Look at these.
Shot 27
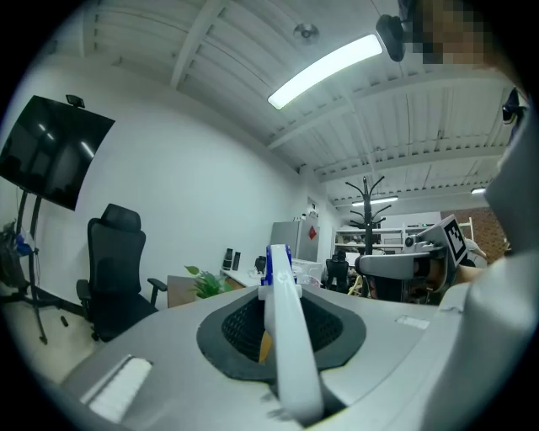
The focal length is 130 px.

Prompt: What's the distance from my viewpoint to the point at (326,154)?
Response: 2.06 meters

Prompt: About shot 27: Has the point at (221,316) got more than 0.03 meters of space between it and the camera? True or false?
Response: True

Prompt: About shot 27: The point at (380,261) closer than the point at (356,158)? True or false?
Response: True

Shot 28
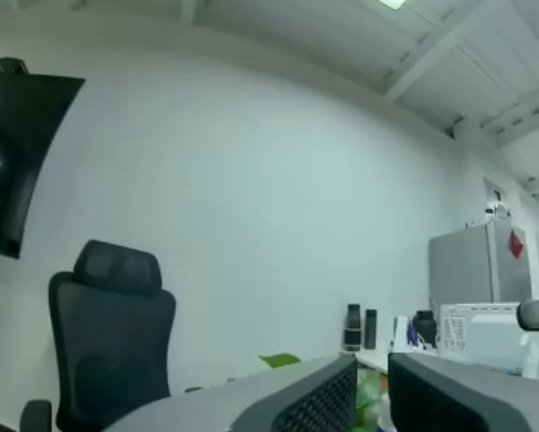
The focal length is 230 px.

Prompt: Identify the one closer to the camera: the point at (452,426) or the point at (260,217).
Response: The point at (452,426)

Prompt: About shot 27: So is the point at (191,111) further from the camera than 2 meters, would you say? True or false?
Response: False

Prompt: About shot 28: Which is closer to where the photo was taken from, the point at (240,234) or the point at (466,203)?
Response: The point at (240,234)

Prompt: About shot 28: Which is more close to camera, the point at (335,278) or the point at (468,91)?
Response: The point at (335,278)

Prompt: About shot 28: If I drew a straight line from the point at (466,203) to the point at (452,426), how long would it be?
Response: 2.12 meters

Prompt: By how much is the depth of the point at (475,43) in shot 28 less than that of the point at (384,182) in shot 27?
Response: 1.33 meters

